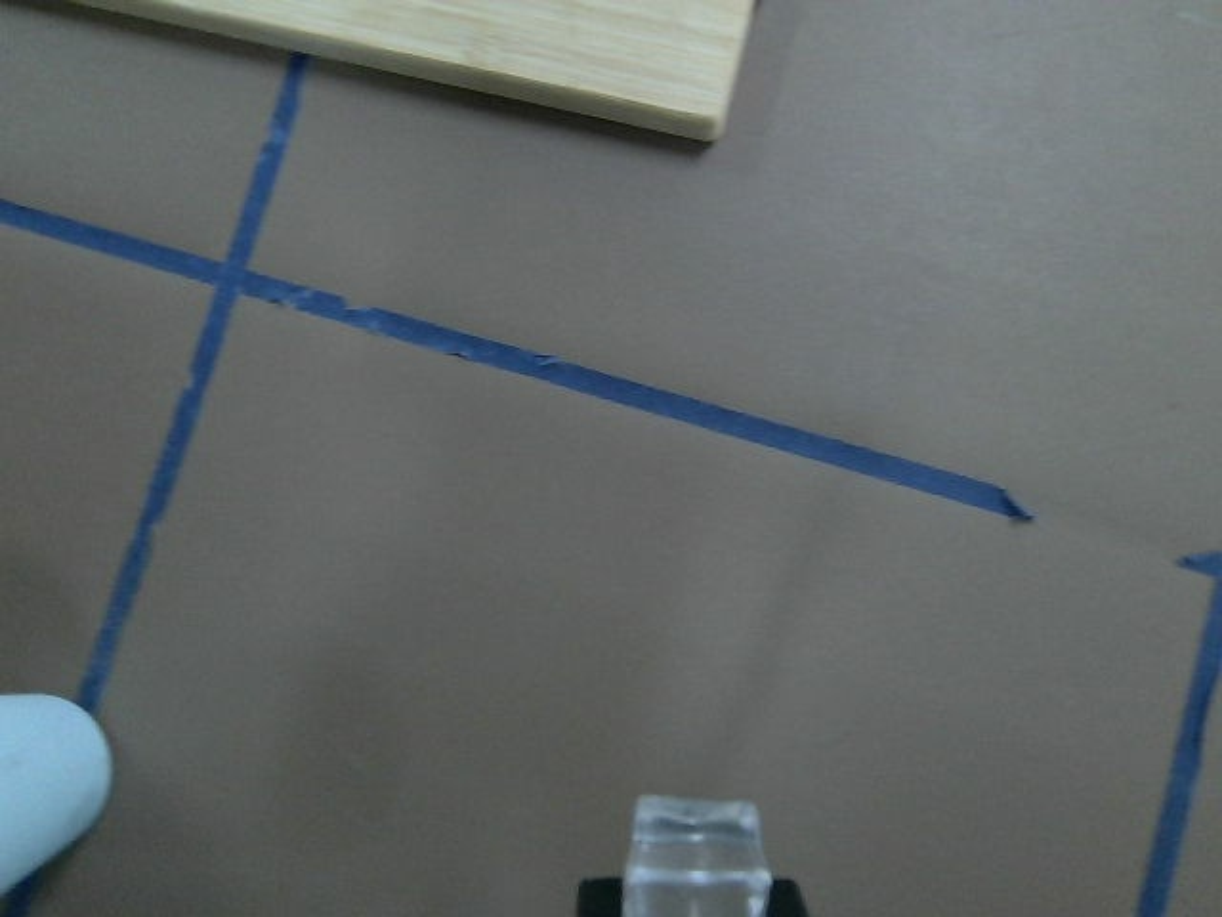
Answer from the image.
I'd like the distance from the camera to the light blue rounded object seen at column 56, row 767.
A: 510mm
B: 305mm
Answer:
B: 305mm
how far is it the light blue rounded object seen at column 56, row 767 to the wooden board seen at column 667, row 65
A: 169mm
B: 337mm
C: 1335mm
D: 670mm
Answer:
B: 337mm
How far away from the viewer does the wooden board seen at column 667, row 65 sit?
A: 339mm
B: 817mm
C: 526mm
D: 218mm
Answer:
A: 339mm
